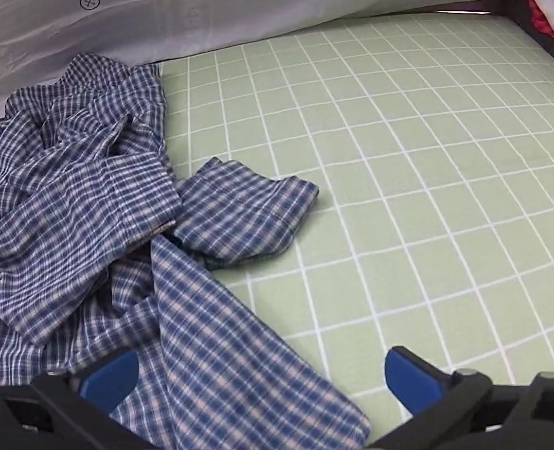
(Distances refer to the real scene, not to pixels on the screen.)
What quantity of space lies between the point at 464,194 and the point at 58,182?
337 millimetres

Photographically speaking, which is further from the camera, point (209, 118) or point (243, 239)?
point (209, 118)

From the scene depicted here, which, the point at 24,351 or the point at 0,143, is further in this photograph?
the point at 0,143

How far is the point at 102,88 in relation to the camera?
0.464 m

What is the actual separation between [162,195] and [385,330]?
178 mm

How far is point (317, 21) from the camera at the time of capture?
19.41 inches

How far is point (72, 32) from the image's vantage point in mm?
440

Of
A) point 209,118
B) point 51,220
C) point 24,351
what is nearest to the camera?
point 24,351

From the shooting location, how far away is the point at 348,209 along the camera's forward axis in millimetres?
293

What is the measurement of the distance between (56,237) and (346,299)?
231 millimetres

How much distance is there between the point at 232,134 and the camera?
1.211 ft

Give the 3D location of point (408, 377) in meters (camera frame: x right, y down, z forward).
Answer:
(0.039, 0.044, 0.102)

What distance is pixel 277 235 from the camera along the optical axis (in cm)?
27.0

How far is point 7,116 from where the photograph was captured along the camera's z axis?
15.65 inches

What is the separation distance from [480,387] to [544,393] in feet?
0.057

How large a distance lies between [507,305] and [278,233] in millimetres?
171

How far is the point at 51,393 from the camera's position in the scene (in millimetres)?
69

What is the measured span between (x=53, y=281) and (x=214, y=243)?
127mm

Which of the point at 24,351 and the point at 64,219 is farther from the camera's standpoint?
the point at 64,219

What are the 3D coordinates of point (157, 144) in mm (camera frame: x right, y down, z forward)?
(-109, -75, 336)

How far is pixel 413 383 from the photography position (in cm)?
10.0

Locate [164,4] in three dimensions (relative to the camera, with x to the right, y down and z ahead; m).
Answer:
(-0.148, -0.301, 0.442)

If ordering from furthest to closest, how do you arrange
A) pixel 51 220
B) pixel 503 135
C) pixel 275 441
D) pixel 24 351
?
pixel 503 135 → pixel 51 220 → pixel 24 351 → pixel 275 441
